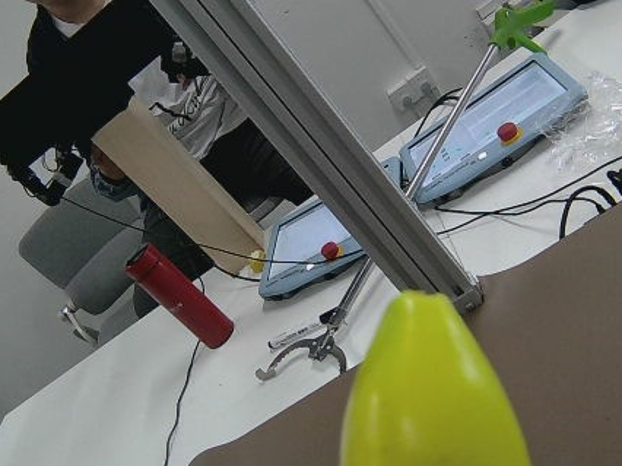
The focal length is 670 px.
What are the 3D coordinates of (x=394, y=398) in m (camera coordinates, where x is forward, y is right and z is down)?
(0.131, 0.016, 0.032)

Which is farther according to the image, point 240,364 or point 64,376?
point 64,376

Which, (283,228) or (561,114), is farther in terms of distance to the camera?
(283,228)

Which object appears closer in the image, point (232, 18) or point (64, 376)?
point (232, 18)

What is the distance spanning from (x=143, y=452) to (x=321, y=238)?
46.6 centimetres

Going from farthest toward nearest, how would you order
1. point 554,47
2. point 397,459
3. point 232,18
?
point 554,47, point 232,18, point 397,459

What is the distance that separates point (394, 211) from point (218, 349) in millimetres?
673

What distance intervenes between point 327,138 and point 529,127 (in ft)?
1.75

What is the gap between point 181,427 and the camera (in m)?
1.10

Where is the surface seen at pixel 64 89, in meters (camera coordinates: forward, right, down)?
(1.181, -0.434, -0.253)

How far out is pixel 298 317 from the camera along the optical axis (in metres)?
1.11

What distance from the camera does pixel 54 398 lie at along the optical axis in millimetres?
1548

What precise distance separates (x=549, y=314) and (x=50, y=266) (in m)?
2.27

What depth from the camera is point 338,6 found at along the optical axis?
2.41 meters

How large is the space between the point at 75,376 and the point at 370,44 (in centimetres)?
157.3

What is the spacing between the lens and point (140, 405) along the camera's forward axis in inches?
49.28

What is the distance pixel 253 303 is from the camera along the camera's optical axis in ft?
4.09

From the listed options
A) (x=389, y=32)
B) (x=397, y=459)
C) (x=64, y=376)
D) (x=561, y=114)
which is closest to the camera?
(x=397, y=459)

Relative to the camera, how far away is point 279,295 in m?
1.18

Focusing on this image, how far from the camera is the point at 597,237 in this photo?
0.66 meters

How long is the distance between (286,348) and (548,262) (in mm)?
489

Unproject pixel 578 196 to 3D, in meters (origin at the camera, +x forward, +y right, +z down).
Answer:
(0.827, 0.327, -0.045)

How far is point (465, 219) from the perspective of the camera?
1.00 m
